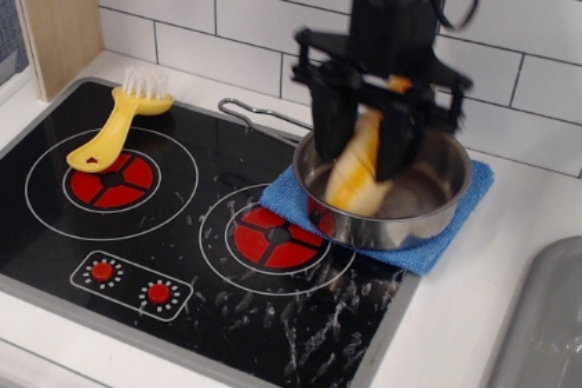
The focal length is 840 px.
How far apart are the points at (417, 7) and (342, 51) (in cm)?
4.4
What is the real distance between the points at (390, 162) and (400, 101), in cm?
3.5
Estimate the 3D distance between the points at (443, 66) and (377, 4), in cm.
4.8
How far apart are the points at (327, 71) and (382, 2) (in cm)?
5.6
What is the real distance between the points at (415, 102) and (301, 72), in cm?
7.2
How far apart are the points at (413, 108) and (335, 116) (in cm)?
5.1
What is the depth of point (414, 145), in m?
0.456
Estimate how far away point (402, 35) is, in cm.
40.9
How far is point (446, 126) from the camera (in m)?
0.420
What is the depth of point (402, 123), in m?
0.425
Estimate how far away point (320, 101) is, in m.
0.452
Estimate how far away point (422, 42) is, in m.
0.432
